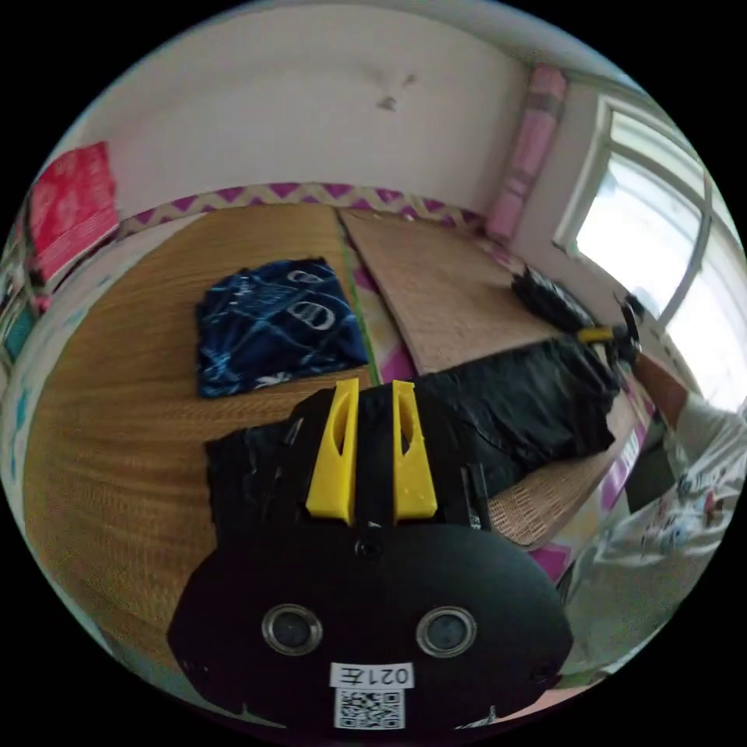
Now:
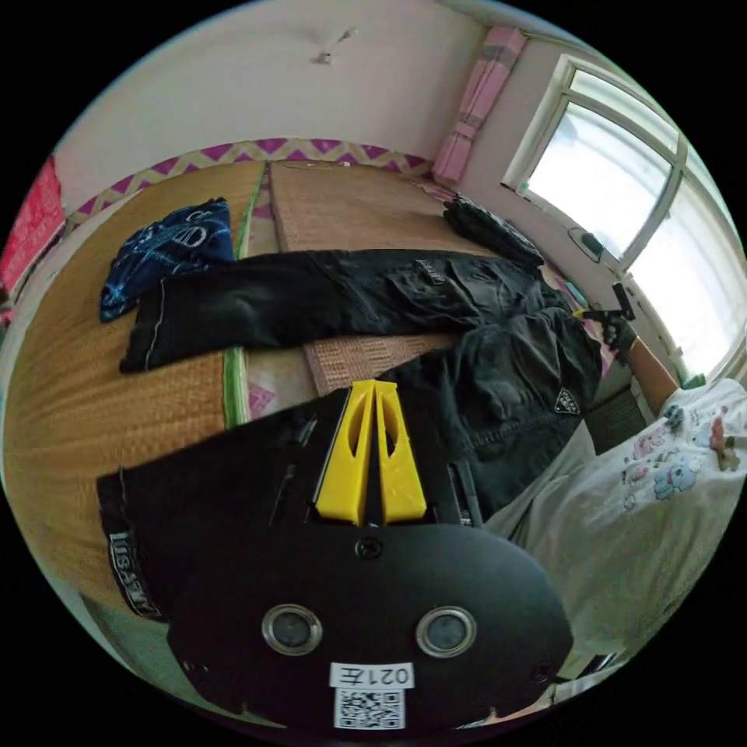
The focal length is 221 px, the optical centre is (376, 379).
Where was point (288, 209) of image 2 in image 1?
[387, 281]
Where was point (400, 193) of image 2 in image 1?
[469, 258]
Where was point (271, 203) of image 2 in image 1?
[365, 268]
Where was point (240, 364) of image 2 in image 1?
hidden
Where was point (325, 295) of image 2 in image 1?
[462, 406]
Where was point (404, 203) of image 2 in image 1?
[478, 273]
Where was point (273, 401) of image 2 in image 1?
hidden
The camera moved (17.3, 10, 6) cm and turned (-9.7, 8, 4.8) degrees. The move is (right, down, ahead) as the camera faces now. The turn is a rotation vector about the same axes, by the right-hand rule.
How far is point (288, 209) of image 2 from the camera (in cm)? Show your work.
In image 1: (387, 281)
Lens distortion: too large to triangulate
Depth ≈ 48.4 cm
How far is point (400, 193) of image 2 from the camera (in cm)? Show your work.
In image 1: (469, 258)
Lens distortion: too large to triangulate
Depth ≈ 88.1 cm
